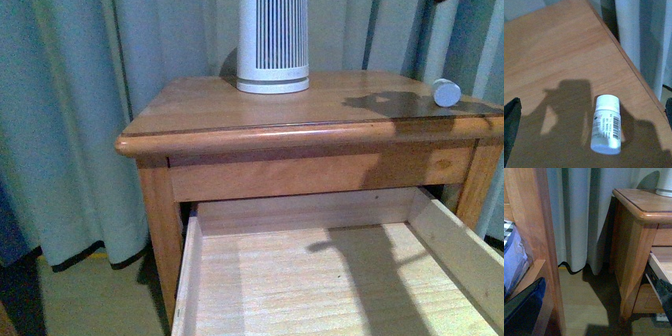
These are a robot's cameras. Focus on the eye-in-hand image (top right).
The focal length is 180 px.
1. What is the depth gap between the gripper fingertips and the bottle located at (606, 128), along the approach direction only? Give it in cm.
4.5 cm.
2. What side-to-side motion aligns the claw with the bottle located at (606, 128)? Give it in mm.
Right: 21 mm.
